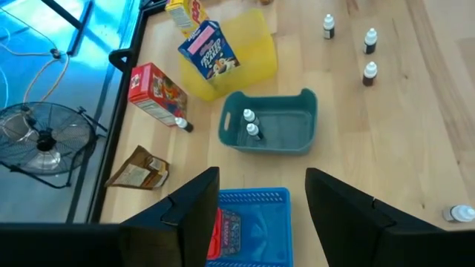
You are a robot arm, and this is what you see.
If the robot was trying to centre the small bottle at x=372, y=34, did its aim overshoot to the right? Answer: No
Pushing the red carton at x=157, y=96 leftward: does that bring it nearer the image centre? Answer: No
